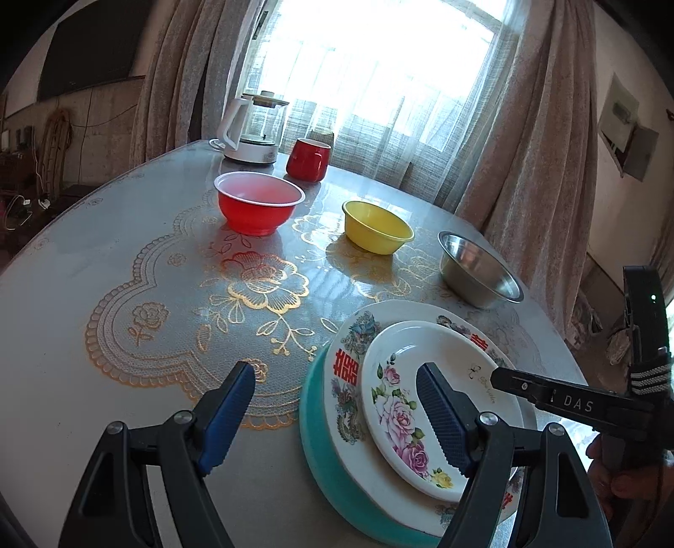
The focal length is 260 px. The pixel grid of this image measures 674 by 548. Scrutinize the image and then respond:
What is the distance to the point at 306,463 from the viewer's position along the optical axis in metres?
0.133

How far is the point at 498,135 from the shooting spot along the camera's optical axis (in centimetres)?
71.3

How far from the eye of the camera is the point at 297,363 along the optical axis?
0.622ft

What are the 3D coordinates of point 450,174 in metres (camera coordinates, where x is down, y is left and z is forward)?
(-0.525, -0.503, 0.964)

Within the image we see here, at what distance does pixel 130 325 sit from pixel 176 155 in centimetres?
51.4

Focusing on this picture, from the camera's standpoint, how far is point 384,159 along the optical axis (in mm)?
944

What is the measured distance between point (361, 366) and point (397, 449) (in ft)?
0.200

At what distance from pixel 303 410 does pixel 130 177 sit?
0.487 m

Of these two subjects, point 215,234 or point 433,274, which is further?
point 433,274

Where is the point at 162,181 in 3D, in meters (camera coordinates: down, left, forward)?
(-0.196, 0.301, 0.342)

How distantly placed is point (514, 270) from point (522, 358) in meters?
0.744

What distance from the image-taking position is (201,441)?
0.061m

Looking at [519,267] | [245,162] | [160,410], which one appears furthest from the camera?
[519,267]

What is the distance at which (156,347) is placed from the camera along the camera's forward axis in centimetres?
15.1

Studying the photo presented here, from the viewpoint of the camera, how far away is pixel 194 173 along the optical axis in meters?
0.397

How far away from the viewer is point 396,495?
10.0 cm

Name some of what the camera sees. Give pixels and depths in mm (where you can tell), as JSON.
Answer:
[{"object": "yellow bowl", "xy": [376, 226]}, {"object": "red mug", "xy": [308, 159], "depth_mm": 482}, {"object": "teal plate", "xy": [314, 430], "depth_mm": 132}, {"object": "glass kettle", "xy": [254, 129]}, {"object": "red bowl", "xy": [258, 208], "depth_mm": 254}, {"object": "steel bowl", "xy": [478, 270], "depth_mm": 407}]

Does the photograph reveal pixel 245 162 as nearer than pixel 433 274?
No
